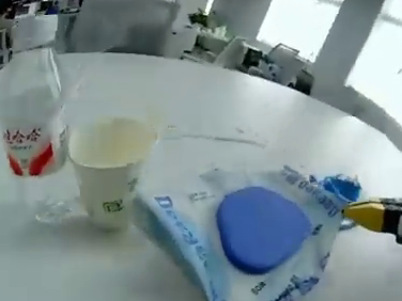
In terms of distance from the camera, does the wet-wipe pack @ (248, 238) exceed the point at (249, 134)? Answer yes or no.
no
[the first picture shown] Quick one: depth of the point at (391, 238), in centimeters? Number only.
25.9
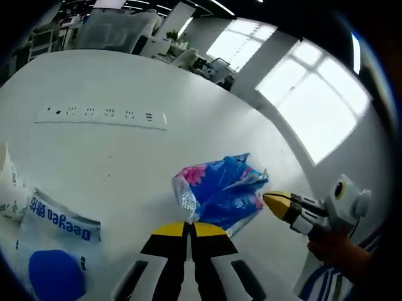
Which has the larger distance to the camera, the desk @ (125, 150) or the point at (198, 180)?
desk @ (125, 150)
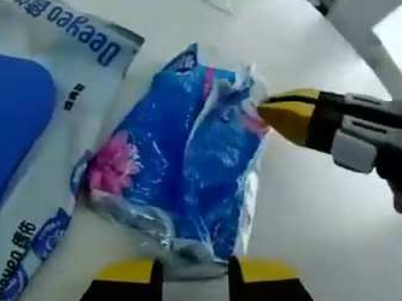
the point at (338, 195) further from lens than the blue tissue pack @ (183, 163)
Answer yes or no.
yes
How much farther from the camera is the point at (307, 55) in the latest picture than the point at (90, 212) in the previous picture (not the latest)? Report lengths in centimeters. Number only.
23.2
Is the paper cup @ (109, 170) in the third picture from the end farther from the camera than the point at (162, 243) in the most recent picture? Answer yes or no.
yes
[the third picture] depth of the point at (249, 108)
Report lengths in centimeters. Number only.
17.8
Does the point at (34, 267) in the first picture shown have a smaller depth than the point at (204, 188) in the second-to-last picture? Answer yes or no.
no
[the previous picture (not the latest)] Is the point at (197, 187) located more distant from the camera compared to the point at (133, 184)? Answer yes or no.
no
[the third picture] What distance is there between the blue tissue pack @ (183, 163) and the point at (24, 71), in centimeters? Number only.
11.0
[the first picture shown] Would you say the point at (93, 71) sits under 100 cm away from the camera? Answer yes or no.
yes
